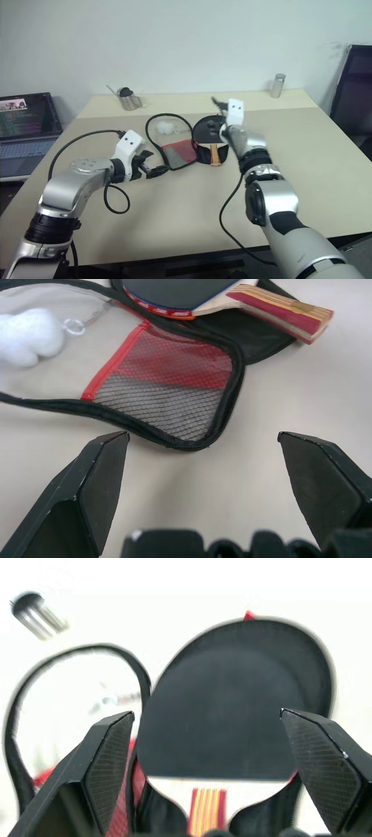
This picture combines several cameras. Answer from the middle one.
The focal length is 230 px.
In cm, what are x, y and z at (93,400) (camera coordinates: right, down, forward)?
(-7.2, -1.5, 17.6)

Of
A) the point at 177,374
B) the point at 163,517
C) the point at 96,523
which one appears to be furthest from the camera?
the point at 177,374

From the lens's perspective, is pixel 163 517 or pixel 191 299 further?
pixel 191 299

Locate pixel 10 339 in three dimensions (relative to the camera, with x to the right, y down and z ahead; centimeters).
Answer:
(-14.0, -6.5, 18.1)

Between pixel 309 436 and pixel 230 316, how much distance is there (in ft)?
0.562

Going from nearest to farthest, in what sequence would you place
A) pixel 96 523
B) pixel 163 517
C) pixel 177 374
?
pixel 96 523 → pixel 163 517 → pixel 177 374

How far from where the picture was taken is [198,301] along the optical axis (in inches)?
8.59

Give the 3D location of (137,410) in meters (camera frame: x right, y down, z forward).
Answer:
(-0.035, -0.006, 0.169)

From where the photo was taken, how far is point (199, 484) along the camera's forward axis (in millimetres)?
147

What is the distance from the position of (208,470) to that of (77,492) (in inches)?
4.06

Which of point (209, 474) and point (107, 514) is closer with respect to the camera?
point (107, 514)

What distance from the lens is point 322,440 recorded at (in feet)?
0.268

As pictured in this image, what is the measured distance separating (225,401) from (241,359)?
45 millimetres

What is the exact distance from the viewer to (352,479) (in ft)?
0.206

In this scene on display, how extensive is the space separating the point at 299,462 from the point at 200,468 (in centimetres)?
7.5

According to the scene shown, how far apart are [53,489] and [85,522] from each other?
0.012 metres

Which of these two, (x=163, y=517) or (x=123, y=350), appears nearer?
(x=163, y=517)

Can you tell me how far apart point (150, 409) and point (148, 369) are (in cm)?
4.4

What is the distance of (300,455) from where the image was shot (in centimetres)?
8.7

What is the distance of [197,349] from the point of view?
0.205 metres

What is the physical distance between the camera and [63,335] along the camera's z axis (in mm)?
208

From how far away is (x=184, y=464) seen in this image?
154mm

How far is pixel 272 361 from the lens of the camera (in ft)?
0.668
